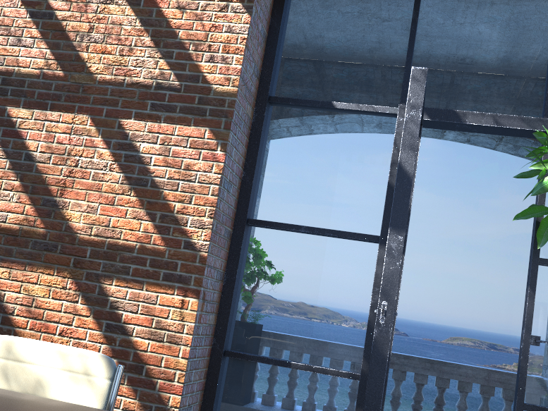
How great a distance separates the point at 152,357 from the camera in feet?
11.4

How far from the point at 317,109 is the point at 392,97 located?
48cm

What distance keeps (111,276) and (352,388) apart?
156 centimetres

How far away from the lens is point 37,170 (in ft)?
12.6

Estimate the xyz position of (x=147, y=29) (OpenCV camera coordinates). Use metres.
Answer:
(-0.77, -1.08, 3.89)

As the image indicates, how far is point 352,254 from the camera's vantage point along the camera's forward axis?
3831 millimetres

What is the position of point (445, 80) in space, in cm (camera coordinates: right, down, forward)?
(108, -79, 394)

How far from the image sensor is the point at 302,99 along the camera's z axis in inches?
160

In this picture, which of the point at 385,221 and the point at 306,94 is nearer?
the point at 385,221

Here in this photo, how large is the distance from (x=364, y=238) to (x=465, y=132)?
13.1 ft

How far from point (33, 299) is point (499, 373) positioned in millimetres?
4942

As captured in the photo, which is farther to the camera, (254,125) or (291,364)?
(254,125)

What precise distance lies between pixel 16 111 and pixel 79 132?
1.51ft

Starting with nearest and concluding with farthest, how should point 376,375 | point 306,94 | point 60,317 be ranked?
1. point 376,375
2. point 60,317
3. point 306,94

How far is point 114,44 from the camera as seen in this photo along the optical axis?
154 inches

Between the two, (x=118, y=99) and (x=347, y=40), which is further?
(x=347, y=40)

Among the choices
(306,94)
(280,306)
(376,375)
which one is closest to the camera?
(376,375)

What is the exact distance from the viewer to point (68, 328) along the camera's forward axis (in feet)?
11.8

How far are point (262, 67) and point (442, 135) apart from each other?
402cm

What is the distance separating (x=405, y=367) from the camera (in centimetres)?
680

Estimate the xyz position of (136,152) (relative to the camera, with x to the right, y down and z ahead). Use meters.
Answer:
(-0.81, -0.31, 3.74)

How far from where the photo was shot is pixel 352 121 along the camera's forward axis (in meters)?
4.01

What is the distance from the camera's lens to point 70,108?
3888 mm
